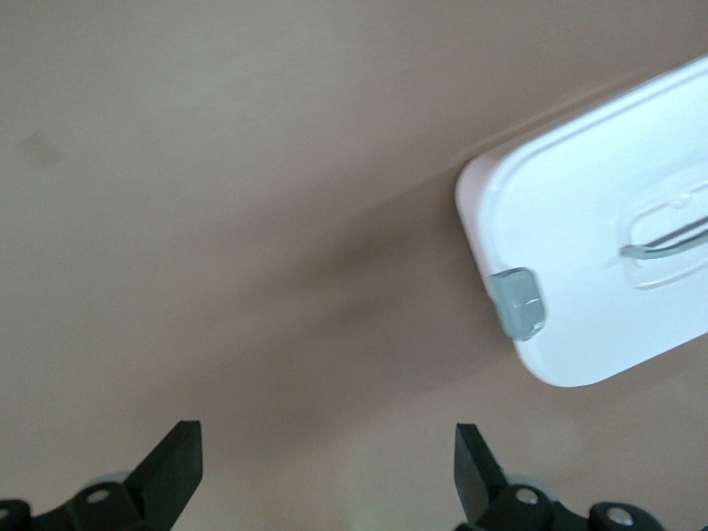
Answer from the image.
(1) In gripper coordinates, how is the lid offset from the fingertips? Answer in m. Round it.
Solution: The lid is 0.19 m right, 0.09 m up and 0.19 m forward.
